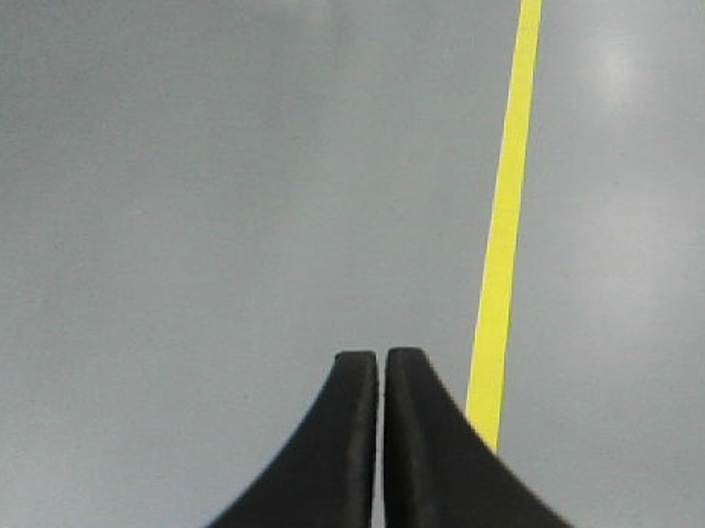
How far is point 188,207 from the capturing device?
1.51 meters

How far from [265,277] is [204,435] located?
0.32 meters

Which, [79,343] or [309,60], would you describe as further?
[309,60]

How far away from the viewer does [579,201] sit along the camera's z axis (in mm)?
1539

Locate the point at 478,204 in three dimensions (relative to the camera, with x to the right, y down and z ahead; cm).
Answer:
(25.8, -12.1, 152.5)

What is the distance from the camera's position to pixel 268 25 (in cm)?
195.3

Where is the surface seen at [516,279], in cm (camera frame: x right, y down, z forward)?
(30.7, 2.9, 139.8)

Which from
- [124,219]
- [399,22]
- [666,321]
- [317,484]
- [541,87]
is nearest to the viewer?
[317,484]

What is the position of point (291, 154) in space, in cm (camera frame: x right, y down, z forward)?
(-13.1, -23.7, 161.7)

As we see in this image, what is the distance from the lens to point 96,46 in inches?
73.90

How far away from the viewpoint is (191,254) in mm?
1424

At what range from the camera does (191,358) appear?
1274 mm

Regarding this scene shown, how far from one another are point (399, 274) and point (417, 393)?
1.30 m

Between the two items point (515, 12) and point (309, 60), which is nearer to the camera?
point (309, 60)

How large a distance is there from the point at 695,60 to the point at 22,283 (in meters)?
1.66

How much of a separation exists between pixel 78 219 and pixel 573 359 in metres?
0.96

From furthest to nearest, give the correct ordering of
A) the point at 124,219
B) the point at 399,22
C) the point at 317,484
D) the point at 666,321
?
the point at 399,22, the point at 124,219, the point at 666,321, the point at 317,484

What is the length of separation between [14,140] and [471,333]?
1.05 meters

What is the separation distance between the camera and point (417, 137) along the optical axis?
1.66m

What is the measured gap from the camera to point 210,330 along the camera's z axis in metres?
1.31

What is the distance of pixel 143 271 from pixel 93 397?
26.3cm

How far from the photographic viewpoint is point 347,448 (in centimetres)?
8.7

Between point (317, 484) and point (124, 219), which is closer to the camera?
point (317, 484)
